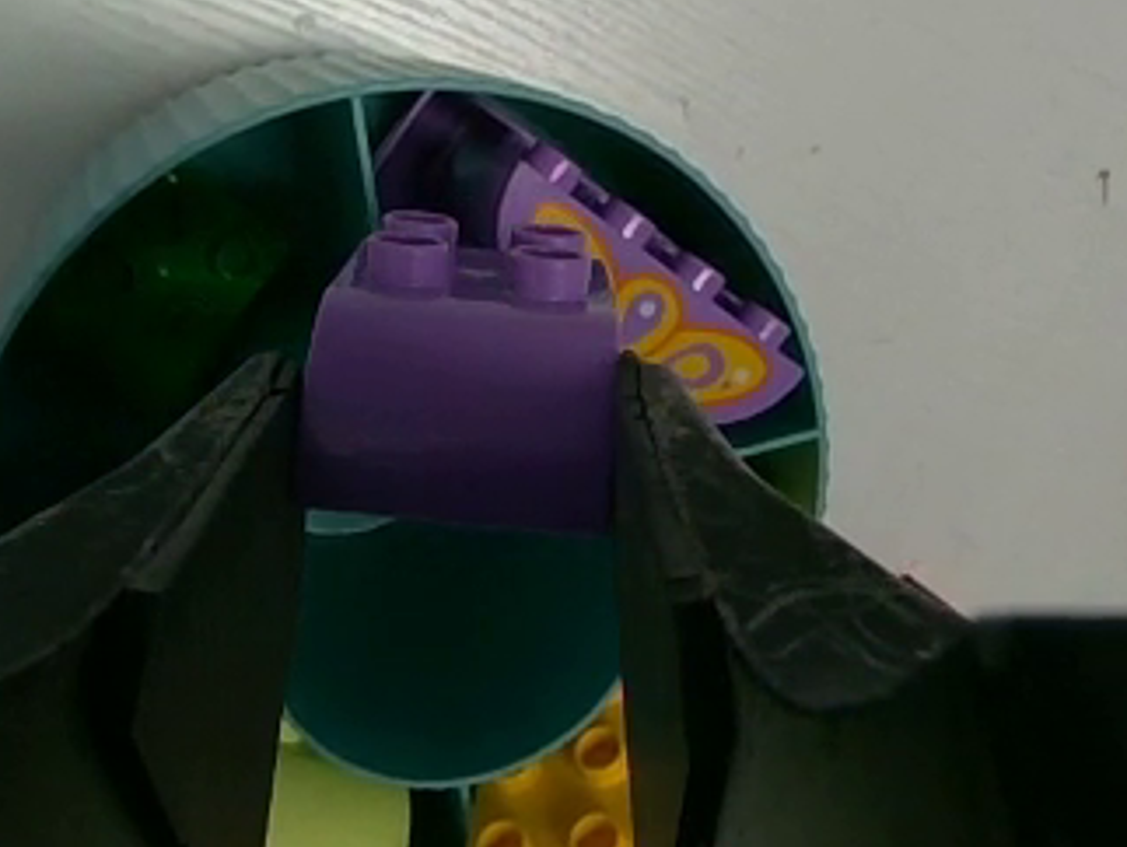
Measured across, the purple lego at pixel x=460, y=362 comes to 3 cm.
